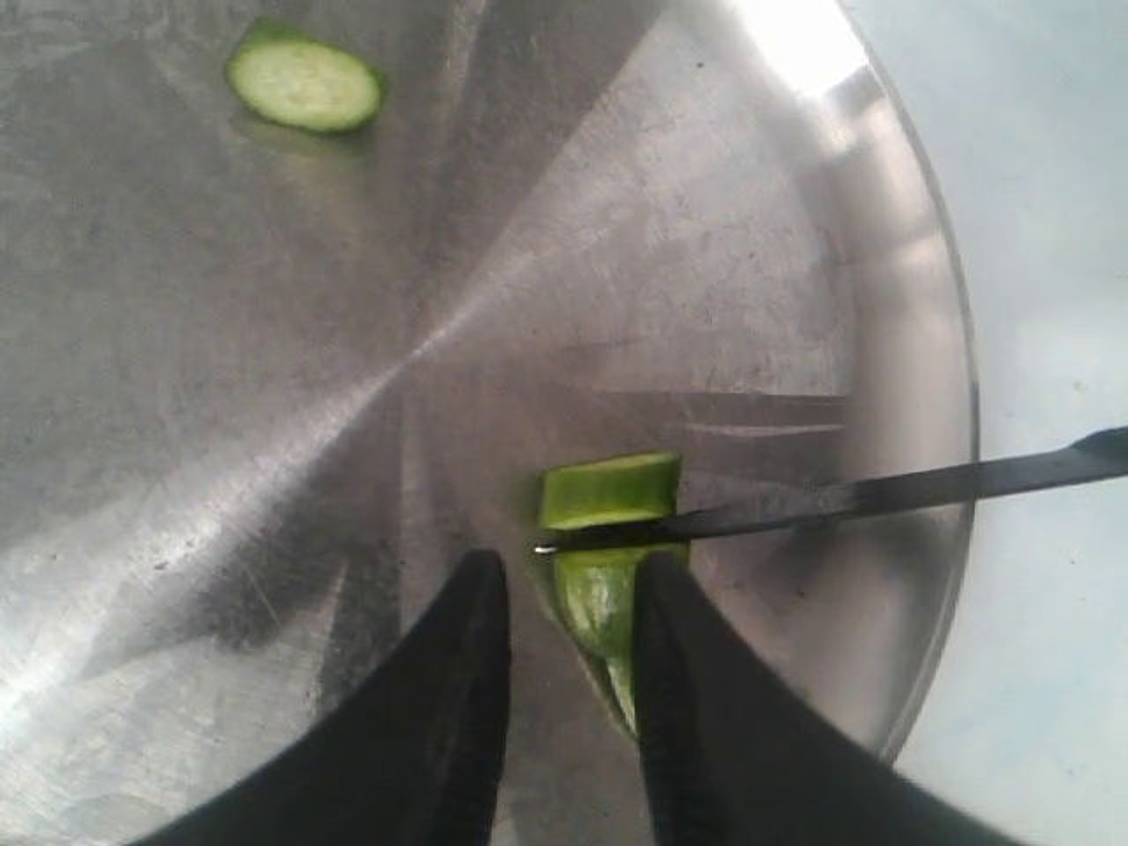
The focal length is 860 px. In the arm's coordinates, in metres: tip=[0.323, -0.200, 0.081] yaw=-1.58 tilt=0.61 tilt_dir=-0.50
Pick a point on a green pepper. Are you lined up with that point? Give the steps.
Green pepper: at (608, 563)
Where the gripper would land if lowered straight down: (489, 591)
Offset right in the picture ≈ 0.018 m
Offset up in the picture ≈ 0.006 m
Picture right, in the arm's axes = (cos(yaw), sin(yaw)) = (cos(-1.58), sin(-1.58)) = (-0.009, -1.000)
Picture up, in the arm's axes = (-sin(yaw), cos(yaw)) = (1.000, -0.009)
Move = offset right × picture right + offset up × picture up = 0.018 × (-0.009, -1.000) + 0.006 × (1.000, -0.009) = (0.006, -0.018) m
Goal = tip + move = (0.323, -0.200) + (0.006, -0.018) = (0.329, -0.218) m
Length of the move = √(0.006² + (-0.018)²) = 0.019 m
Lined up (within 0.02 m)? 0.019 < 0.02, so yes
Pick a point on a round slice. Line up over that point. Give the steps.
Round slice: at (302, 80)
Where the gripper would land if lowered straight down: (489, 591)
Offset right in the picture ≈ -0.039 m
Offset up in the picture ≈ 0.093 m
Picture right, in the arm's axes = (cos(yaw), sin(yaw)) = (cos(-1.58), sin(-1.58)) = (-0.009, -1.000)
Picture up, in the arm's axes = (-sin(yaw), cos(yaw)) = (1.000, -0.009)
Move = offset right × picture right + offset up × picture up = -0.039 × (-0.009, -1.000) + 0.093 × (1.000, -0.009) = (0.093, 0.038) m
Goal = tip + move = (0.323, -0.200) + (0.093, 0.038) = (0.416, -0.162) m
Length of the move = √(0.093² + 0.038²) = 0.100 m
Lined up to begin with (within 0.02 m)? 0.100 ≥ 0.02, so no
